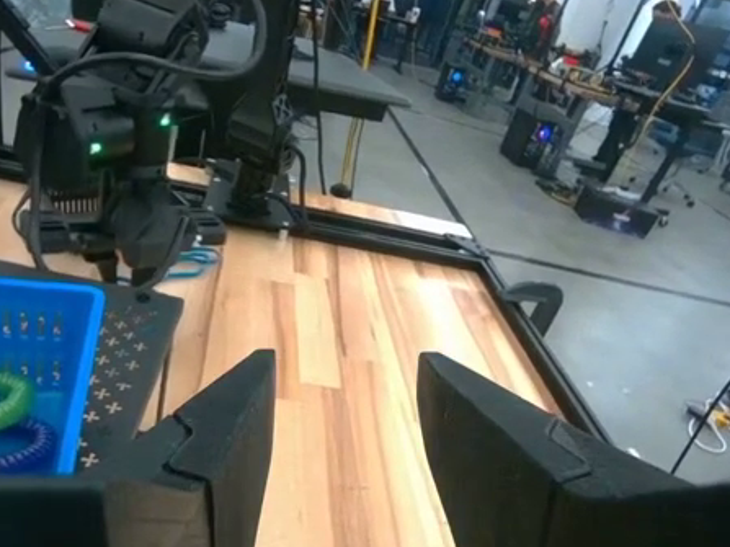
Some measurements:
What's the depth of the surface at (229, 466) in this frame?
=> about 0.06 meters
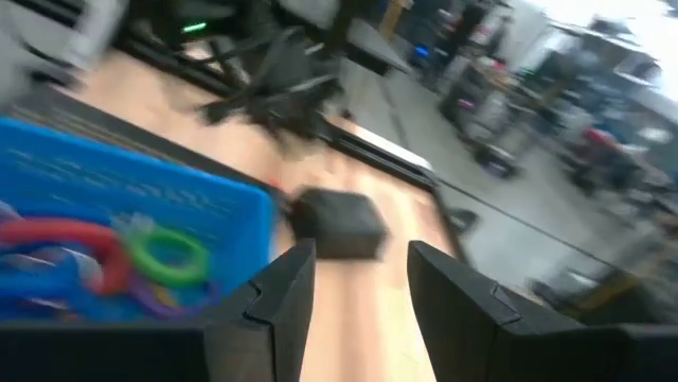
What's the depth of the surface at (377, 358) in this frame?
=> about 0.42 meters
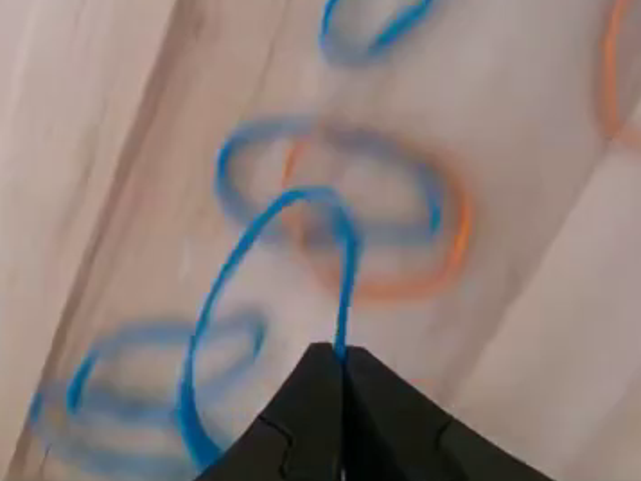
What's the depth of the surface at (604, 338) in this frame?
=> about 0.19 meters
